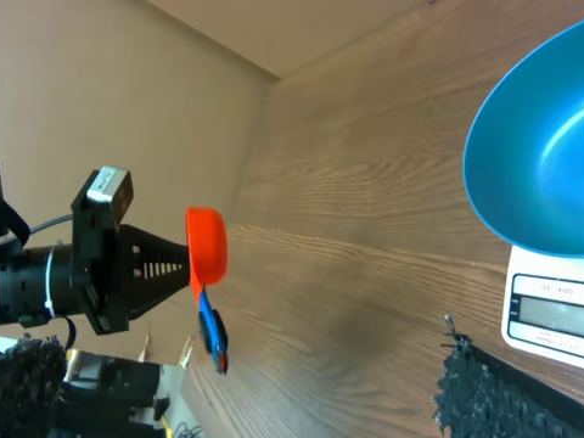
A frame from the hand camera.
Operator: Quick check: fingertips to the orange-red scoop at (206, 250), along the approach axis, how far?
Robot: 17.8 centimetres
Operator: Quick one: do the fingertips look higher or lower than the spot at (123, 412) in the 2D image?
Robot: higher
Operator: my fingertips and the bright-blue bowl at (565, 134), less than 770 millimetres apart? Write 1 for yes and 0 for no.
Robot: 1
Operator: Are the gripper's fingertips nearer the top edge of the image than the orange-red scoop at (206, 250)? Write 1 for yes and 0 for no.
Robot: 0
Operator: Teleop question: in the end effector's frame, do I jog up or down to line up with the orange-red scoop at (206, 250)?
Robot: down
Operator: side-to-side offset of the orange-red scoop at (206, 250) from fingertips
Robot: 3.8 centimetres to the left
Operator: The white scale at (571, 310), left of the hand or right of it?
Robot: right
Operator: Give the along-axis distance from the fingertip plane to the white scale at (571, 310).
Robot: 17.1 centimetres
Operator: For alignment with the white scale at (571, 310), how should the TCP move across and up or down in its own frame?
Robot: 23.7 centimetres to the right and 11.7 centimetres down
